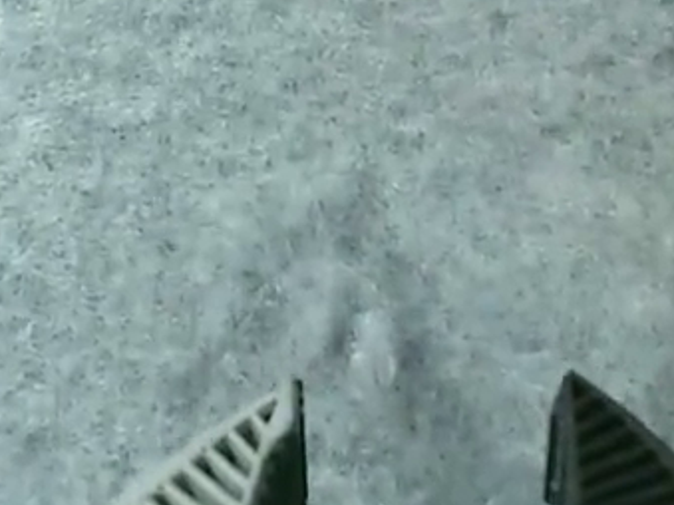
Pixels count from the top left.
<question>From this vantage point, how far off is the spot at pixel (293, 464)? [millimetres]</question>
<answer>118 millimetres.</answer>
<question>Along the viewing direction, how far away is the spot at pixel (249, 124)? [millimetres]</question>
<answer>224 millimetres.</answer>
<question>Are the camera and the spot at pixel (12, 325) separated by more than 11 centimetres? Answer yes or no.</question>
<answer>Yes.</answer>
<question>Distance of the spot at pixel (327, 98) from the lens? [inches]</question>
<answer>8.9 inches.</answer>
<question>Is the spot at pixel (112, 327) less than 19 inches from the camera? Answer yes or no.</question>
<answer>Yes.</answer>
